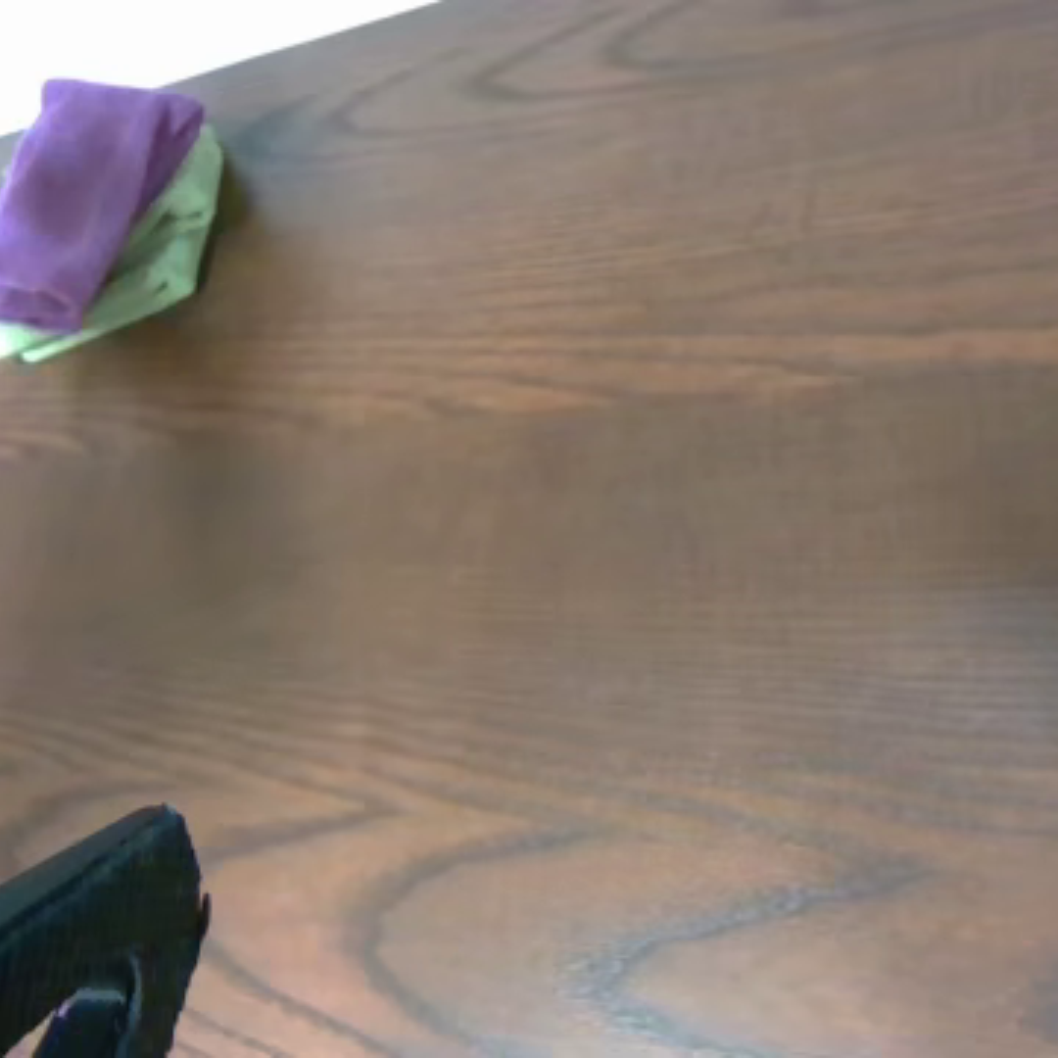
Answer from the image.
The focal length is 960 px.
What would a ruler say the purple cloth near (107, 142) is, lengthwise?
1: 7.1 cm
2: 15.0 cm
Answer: 2: 15.0 cm
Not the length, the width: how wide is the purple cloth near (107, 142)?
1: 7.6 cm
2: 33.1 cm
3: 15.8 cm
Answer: 1: 7.6 cm
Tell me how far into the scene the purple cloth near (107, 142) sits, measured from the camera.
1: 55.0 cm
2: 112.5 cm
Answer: 1: 55.0 cm
